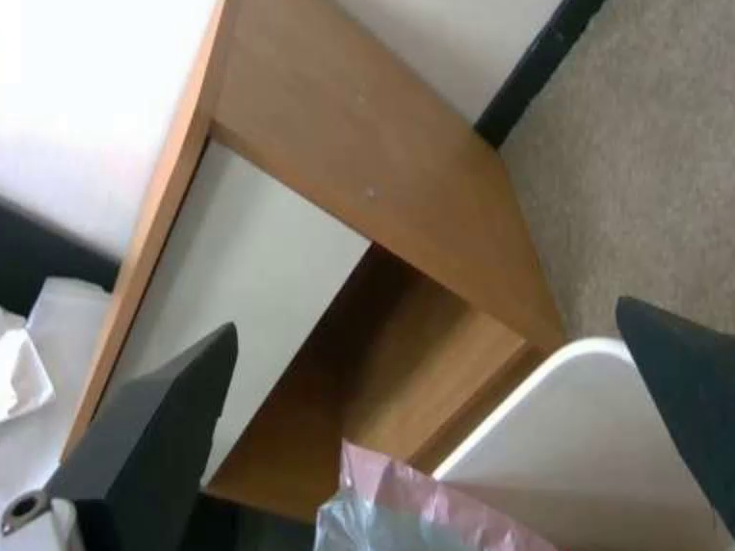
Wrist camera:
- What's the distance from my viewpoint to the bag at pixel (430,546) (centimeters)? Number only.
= 26.1
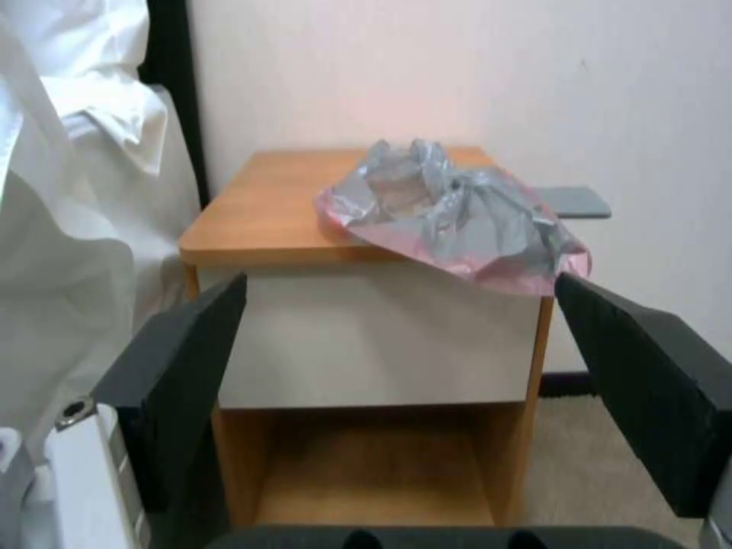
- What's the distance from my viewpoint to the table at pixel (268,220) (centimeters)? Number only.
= 40.7
